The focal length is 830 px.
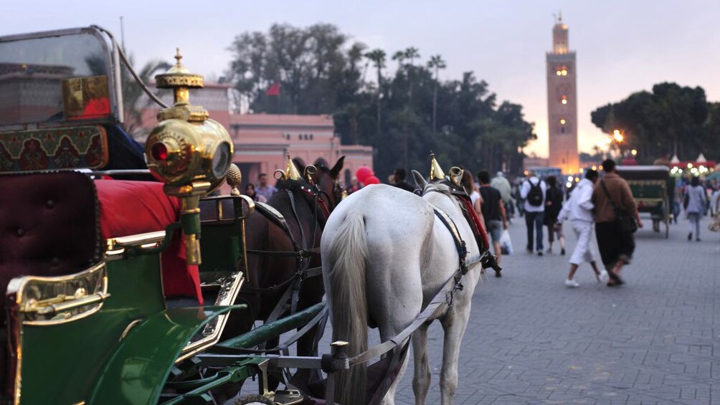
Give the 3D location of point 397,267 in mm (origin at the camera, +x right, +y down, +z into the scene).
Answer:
(204, 353, 4504)

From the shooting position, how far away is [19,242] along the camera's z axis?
2.79m

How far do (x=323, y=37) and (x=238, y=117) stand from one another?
17.8 m

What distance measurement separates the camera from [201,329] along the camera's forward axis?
3561 millimetres

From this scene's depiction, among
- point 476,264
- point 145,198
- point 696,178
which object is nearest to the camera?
point 145,198

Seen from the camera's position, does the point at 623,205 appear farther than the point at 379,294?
Yes

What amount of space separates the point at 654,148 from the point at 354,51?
27317 millimetres

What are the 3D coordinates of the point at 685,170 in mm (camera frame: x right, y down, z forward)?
(20445, -2029, 52312)

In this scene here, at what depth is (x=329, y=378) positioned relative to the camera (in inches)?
157

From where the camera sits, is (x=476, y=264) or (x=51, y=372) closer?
(x=51, y=372)

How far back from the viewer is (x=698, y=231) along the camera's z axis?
2009 centimetres

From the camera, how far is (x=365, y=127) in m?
67.1

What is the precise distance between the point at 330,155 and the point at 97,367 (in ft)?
183

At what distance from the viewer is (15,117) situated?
11.2 ft

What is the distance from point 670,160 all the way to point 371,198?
67.8 metres

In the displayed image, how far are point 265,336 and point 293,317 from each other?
1.29 feet

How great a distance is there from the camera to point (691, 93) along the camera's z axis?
67.4 metres

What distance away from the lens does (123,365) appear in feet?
9.16

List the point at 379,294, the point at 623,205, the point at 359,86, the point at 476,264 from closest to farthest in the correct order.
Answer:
the point at 379,294
the point at 476,264
the point at 623,205
the point at 359,86

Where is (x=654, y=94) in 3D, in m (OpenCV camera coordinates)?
(24.26, -8.86, 68.56)

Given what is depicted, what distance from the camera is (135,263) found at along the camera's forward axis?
300cm

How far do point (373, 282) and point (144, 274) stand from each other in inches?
65.7

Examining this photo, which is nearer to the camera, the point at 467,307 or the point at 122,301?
the point at 122,301
